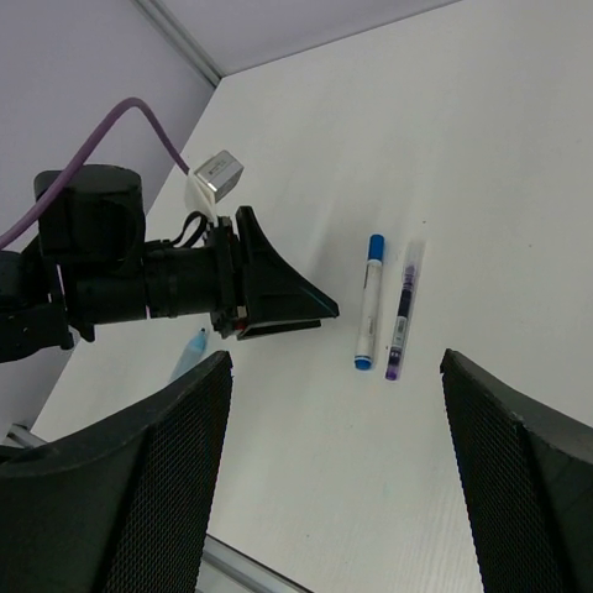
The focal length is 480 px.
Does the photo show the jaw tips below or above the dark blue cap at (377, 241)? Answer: below
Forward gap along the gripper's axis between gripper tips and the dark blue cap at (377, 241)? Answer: 11.2 inches
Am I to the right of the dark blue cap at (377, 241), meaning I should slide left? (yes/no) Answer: no
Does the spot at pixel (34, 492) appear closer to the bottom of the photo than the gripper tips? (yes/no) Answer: yes
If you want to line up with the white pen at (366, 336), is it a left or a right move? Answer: right
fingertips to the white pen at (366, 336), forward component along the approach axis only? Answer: 7.3 inches
